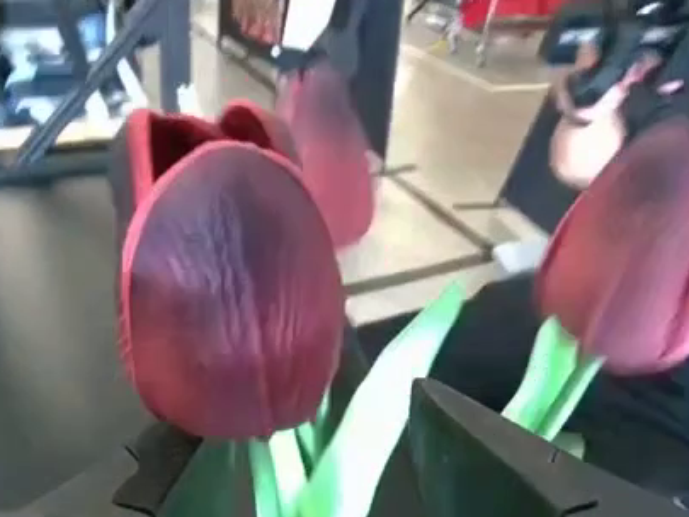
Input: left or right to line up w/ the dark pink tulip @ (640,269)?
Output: right
